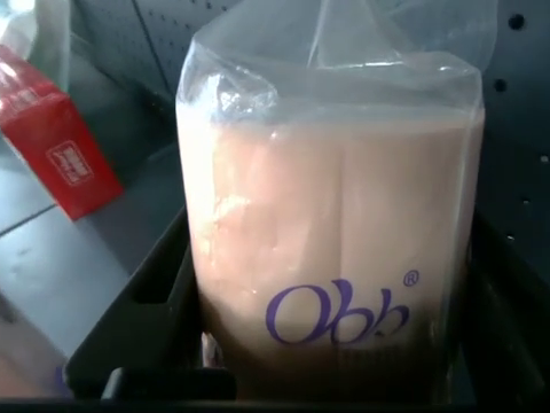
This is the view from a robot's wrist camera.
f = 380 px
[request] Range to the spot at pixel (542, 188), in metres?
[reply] 0.170 metres.
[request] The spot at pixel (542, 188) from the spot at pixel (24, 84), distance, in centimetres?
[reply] 47.2 centimetres.
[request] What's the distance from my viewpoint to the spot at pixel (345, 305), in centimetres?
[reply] 7.8 centimetres.
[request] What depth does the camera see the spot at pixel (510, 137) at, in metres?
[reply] 0.168 metres.
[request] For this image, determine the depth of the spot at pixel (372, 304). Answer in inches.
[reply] 3.1 inches.
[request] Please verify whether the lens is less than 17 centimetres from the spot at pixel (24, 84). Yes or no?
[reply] No.
